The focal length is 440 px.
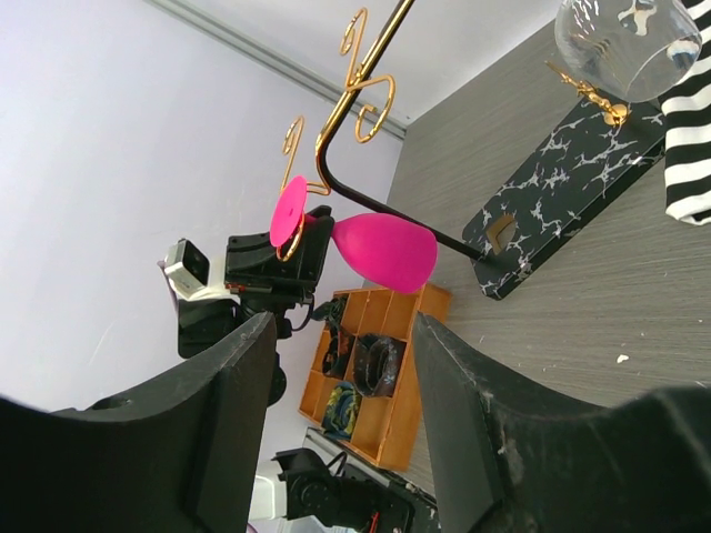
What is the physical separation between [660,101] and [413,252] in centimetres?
27.7

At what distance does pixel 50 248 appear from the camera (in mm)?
756

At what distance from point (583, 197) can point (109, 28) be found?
0.890 meters

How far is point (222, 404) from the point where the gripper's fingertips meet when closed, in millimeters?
66

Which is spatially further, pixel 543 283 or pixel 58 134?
pixel 58 134

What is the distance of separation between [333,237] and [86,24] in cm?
72.9

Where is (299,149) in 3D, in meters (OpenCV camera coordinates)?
(-0.111, -0.270, 0.963)

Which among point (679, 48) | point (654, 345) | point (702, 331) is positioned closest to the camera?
point (679, 48)

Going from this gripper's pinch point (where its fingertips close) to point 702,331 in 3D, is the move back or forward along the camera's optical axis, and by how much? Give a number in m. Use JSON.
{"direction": "forward", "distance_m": 0.186}

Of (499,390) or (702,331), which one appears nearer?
(499,390)

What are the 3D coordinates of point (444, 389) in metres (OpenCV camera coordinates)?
(0.022, 0.028, 0.102)

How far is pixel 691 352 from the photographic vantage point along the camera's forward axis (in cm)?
33.6

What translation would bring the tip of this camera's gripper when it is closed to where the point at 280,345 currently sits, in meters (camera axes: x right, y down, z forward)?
(-0.140, 0.135, 0.748)

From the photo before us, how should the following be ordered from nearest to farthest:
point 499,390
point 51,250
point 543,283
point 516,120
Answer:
point 499,390 < point 543,283 < point 516,120 < point 51,250

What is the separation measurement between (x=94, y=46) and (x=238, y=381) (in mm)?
961

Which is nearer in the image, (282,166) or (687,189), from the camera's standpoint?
(687,189)

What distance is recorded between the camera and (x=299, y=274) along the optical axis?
471 mm

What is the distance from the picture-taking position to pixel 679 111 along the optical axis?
1.308 ft

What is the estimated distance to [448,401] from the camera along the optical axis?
100 millimetres

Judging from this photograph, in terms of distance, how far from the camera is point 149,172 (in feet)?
2.732

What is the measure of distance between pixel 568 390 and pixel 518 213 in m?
0.225

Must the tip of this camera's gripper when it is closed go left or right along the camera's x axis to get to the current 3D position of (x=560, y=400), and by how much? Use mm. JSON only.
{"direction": "right", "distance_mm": 39}

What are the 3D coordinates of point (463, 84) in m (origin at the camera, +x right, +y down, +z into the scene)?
(0.222, -0.363, 0.844)

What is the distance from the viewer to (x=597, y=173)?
45.5cm

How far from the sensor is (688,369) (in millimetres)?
335

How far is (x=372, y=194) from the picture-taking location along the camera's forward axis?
1030 mm

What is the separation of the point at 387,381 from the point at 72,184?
2.149ft
